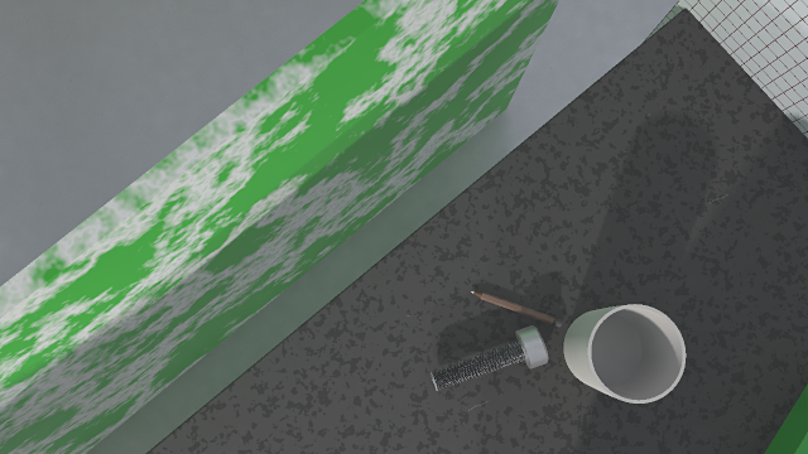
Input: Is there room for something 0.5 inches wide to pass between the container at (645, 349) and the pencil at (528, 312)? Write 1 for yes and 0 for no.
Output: 0
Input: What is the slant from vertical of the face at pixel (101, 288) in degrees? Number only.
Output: 0
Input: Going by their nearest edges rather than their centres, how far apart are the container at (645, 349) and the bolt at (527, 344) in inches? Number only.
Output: 0.8
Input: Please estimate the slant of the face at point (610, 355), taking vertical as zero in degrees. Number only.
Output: 90
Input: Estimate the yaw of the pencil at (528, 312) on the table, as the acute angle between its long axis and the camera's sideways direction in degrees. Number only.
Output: 20
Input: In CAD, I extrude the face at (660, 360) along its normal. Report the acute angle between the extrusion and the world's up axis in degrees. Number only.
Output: 88
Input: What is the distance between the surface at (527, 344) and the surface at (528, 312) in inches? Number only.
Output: 1.7
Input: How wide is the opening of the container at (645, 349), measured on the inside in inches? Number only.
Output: 3.0
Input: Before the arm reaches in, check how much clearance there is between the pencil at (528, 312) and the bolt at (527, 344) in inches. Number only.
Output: 0.4
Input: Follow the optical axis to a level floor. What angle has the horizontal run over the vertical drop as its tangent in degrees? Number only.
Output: 7
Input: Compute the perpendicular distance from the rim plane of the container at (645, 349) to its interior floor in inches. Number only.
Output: 3.8
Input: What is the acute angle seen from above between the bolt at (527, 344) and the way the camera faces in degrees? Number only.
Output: 71
